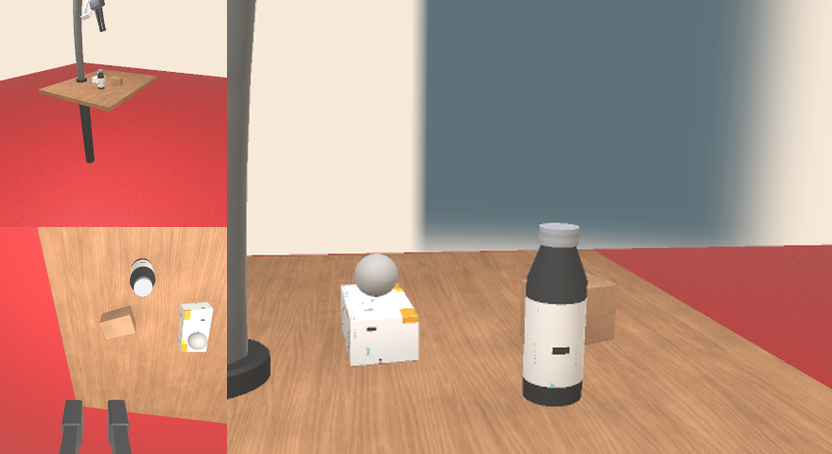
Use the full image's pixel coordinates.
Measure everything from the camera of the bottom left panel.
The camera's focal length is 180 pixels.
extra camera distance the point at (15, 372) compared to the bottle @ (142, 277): 1659 millimetres
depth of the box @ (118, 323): 434 millimetres
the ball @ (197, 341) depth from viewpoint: 417 millimetres
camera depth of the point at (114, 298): 460 millimetres
